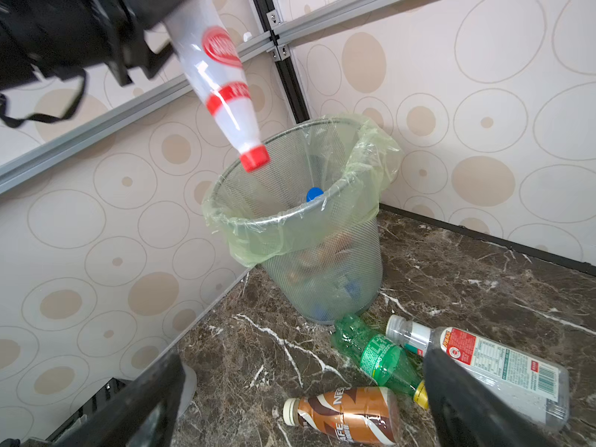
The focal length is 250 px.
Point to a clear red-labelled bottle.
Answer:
(500, 363)

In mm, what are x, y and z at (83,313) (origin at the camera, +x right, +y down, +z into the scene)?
(-435, 171, 515)

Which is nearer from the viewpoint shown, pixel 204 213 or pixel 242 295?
pixel 204 213

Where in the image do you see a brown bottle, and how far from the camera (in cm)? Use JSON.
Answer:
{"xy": [344, 414], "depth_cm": 32.6}

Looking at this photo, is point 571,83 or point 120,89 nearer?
point 571,83

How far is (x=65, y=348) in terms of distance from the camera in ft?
1.675

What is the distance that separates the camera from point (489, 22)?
1.095ft

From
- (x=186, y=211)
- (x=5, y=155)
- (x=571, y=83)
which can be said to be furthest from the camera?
(x=186, y=211)

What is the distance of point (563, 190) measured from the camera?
38.9 centimetres

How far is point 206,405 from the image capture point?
1.519ft

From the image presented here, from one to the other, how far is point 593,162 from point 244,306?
2.149 ft

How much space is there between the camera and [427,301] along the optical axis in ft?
1.473

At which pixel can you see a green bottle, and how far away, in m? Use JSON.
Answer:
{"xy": [375, 357], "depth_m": 0.359}

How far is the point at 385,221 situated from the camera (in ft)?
2.050

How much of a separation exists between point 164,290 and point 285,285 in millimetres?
349

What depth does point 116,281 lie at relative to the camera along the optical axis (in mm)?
536

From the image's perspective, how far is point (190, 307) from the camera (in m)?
0.662

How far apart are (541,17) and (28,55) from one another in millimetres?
522

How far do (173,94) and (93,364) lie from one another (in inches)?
22.09

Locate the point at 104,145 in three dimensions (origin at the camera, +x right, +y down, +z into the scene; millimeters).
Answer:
(-356, -133, 465)
